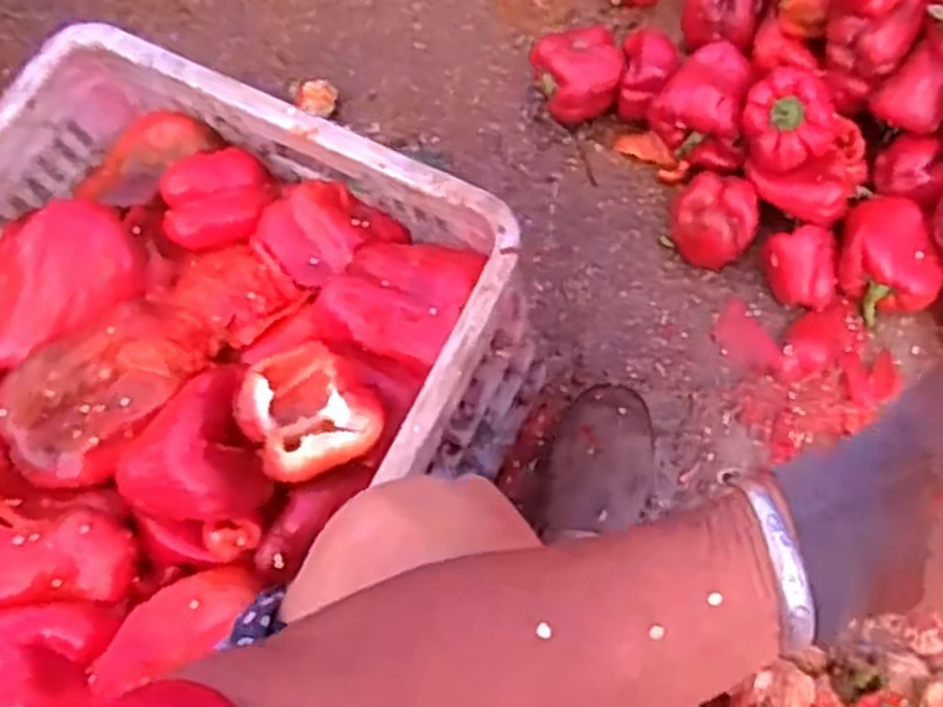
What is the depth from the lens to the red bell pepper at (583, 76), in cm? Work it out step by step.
Opposite edges: (577, 27), (577, 126)
Physical size across the view ≈ 9.7 cm
Apparent size = 126 − 27 = 99 px
Focal length ≈ 900 px
Depth = focal length × physical size ÷ apparent size = 900 × 9.7 ÷ 99 = 88.2 cm
